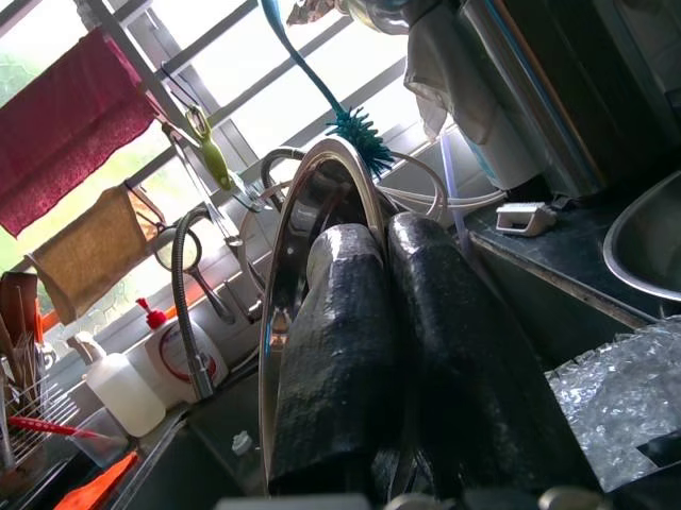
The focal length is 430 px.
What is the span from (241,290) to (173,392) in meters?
0.24

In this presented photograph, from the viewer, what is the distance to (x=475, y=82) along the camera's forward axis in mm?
479

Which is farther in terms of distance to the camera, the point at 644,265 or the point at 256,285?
the point at 256,285

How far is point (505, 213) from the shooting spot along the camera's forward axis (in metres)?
0.48

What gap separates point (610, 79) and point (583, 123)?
43 millimetres

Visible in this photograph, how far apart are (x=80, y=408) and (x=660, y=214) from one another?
0.86 m

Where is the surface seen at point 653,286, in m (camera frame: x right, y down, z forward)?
(0.157, 0.018, 0.210)

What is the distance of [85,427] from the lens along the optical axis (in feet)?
2.28

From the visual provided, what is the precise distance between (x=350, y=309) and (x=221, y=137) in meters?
0.74

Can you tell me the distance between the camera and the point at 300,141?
0.69 meters

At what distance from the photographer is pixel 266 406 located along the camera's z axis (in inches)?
8.11

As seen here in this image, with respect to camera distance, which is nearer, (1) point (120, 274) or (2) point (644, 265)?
(2) point (644, 265)

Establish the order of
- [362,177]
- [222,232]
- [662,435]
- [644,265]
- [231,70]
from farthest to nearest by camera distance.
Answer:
1. [231,70]
2. [222,232]
3. [644,265]
4. [662,435]
5. [362,177]

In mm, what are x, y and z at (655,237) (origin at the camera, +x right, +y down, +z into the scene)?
(203, -8, 270)

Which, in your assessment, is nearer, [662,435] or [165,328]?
[662,435]

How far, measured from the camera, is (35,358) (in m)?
0.70

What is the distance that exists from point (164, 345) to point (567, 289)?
57.4 cm

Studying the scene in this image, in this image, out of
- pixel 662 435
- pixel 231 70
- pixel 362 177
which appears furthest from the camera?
pixel 231 70

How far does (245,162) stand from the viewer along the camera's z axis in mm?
752

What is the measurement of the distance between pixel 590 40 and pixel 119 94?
63.7 cm

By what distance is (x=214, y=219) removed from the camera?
24.45 inches

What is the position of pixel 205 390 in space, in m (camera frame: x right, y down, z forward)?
(-0.156, 0.166, 0.499)

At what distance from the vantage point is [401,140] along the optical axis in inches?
26.05
